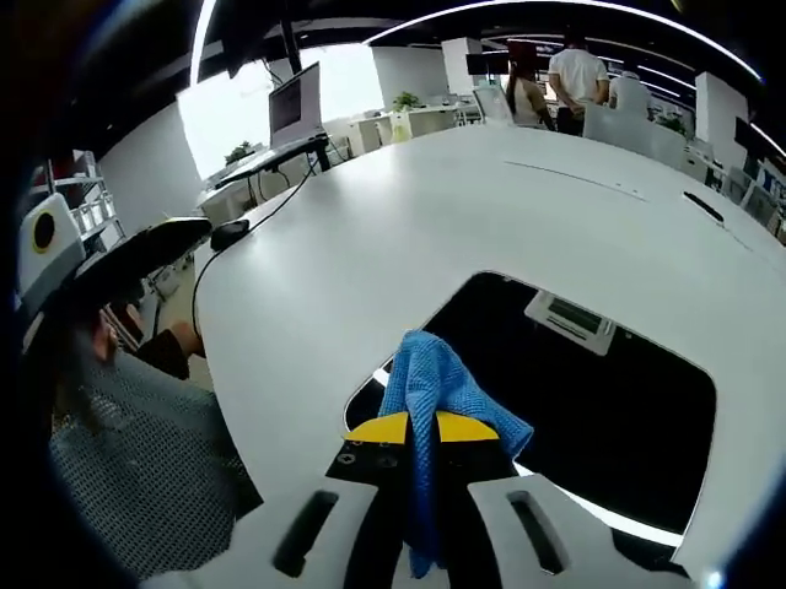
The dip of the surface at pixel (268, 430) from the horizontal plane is 0 degrees.
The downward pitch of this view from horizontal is 41 degrees.
